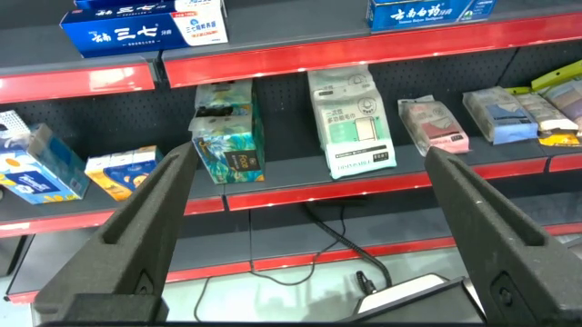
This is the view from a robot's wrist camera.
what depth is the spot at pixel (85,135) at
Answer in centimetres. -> 92.1 cm
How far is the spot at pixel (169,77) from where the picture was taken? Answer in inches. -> 17.7 in
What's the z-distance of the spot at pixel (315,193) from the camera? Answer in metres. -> 0.769 m
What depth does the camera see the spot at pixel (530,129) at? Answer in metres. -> 0.794 m
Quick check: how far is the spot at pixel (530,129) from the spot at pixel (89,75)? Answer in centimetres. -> 101.4 cm
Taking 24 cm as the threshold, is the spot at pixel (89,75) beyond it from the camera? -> yes
